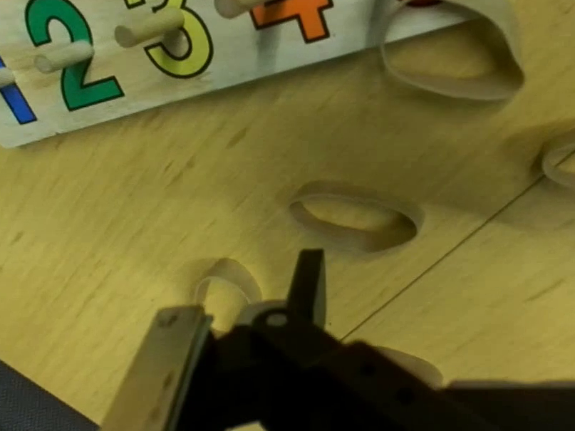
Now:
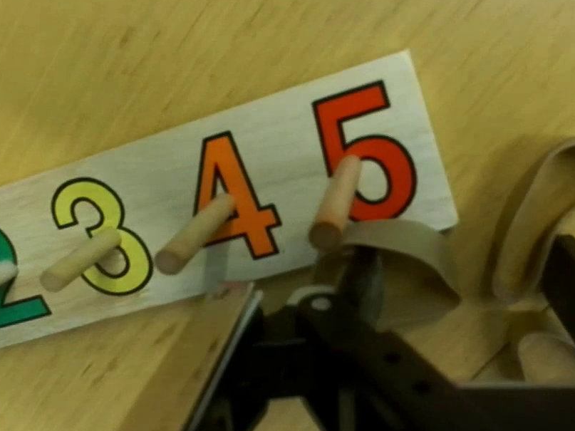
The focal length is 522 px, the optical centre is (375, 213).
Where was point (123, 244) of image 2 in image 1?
[186, 25]
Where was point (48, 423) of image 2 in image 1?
[124, 206]
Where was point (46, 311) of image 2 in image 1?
[120, 93]
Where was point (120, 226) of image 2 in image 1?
[183, 5]
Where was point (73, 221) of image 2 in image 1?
[141, 1]
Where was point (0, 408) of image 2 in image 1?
[83, 190]
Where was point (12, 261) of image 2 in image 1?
[88, 41]
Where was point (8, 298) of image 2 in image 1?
[86, 79]
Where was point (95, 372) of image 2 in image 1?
[164, 160]
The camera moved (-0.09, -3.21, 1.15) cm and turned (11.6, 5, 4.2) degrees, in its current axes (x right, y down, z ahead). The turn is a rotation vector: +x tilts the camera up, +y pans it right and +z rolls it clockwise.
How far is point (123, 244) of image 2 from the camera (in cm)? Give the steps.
Same point in image 1: (186, 25)
Lens distortion: small
Without the rotation = (186, 25) rotated by (-11.6, -5, -4.2) degrees = (134, 149)
Parallax in y = 149 - 244 = -95 px
Pixels from centre = 149 - 213 = -64 px
Depth = (focal length × move down - pixels from centre × move ahead) / parallax = (522 × (-3.21) - (-64) × 1.15) / (-95) = (-1675.62 - (-73.6)) / (-95) = -1602.02 / (-95) = 16.9 cm
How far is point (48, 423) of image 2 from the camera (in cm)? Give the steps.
Same point in image 1: (124, 206)
Lens distortion: small
Without the rotation = (124, 206) rotated by (-11.6, -5, -4.2) degrees = (63, 337)
Parallax in y = 337 - 423 = -86 px
Pixels from centre = 337 - 213 = 124 px
Depth = (focal length × move down - pixels from centre × move ahead) / parallax = (522 × (-3.21) - 124 × 1.15) / (-86) = (-1675.62 - 142.6) / (-86) = -1818.22 / (-86) = 21.1 cm
